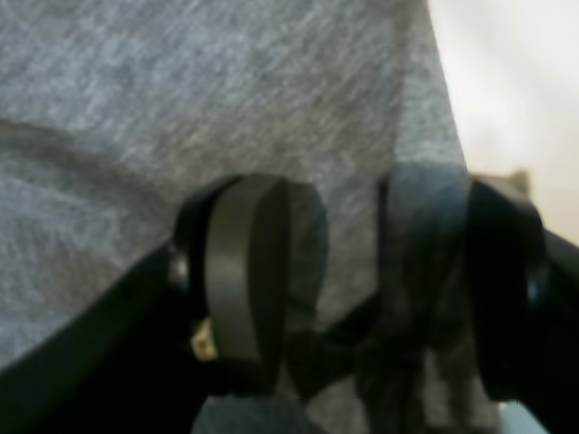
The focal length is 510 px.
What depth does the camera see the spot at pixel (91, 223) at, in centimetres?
Around 13.5 cm.
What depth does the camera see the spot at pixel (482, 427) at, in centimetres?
Around 11.3 cm.
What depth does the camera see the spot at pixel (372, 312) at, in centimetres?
Around 11.8 cm.
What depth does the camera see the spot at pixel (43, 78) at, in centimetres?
Around 13.5 cm.
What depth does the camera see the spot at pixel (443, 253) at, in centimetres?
Around 11.2 cm.
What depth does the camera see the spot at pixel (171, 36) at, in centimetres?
Around 12.6 cm.
